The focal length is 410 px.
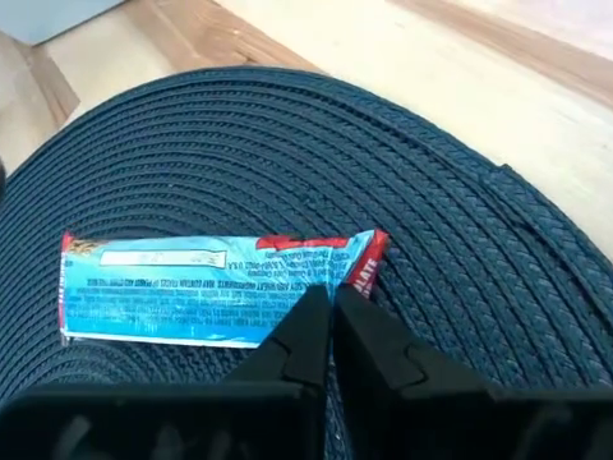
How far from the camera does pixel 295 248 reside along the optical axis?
0.115 m

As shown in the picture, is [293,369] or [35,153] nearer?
[293,369]

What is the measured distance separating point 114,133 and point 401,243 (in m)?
0.149

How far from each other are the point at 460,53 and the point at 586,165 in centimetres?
5.0

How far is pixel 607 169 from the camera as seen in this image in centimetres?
9.9

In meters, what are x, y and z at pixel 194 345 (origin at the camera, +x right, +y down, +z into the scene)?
(-0.035, 0.036, 0.128)

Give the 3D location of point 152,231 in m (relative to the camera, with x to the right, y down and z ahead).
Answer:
(-0.060, 0.001, 0.160)

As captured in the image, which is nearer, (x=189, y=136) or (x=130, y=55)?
(x=189, y=136)

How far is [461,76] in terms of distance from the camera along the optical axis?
0.404ft

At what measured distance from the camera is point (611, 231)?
0.302ft

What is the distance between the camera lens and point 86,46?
0.768 ft

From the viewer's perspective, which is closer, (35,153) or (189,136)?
(189,136)

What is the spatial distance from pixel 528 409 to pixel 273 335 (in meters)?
0.047

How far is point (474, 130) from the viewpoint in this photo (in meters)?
0.116

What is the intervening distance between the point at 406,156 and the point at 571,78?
1.79 inches

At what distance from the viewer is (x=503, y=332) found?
95mm

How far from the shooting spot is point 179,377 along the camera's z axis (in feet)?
0.427

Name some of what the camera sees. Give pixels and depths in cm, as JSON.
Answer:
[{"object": "red-ended bar", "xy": [178, 293], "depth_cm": 12.4}]
